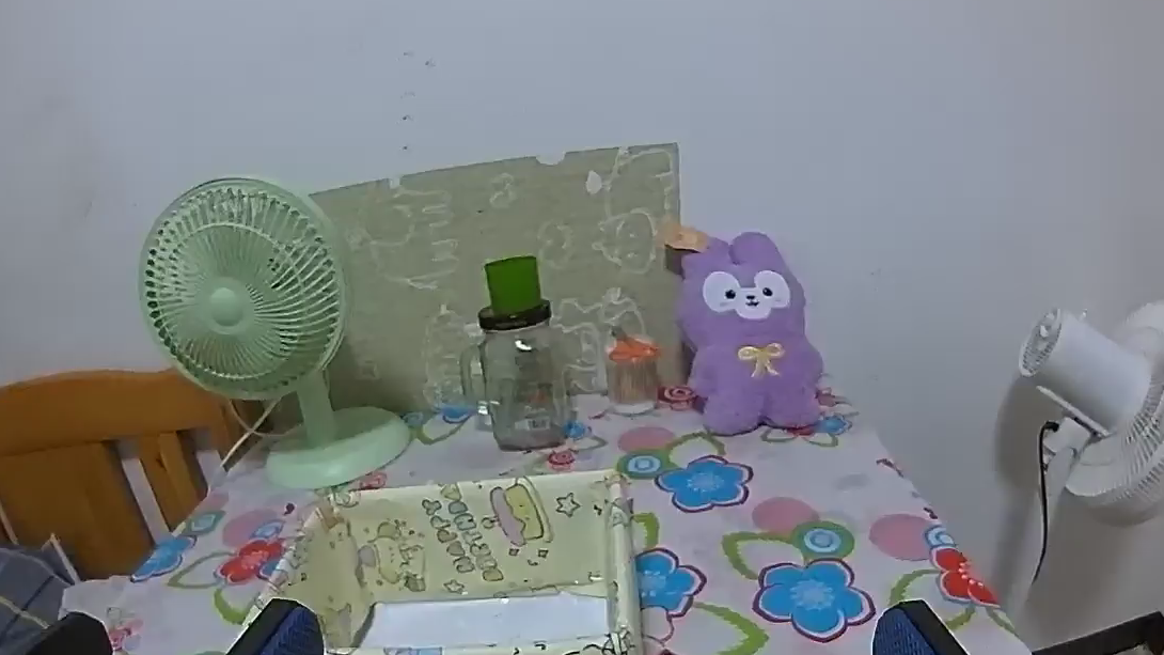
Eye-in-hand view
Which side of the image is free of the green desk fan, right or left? right
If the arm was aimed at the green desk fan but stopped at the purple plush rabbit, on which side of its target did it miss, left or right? right
